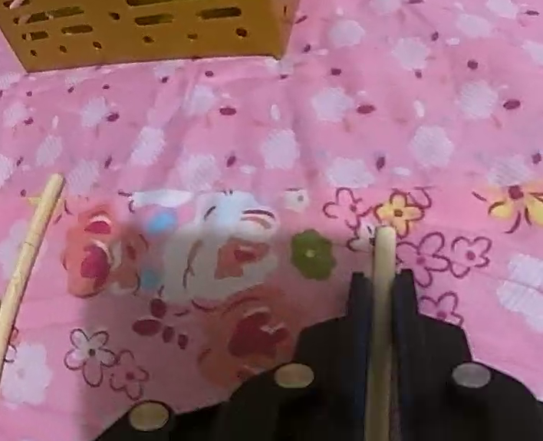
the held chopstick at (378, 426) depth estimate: 110 mm
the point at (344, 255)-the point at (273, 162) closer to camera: the point at (344, 255)
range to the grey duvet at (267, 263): not in view
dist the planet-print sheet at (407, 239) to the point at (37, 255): no planet-print sheet in this image
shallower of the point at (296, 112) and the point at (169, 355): the point at (169, 355)
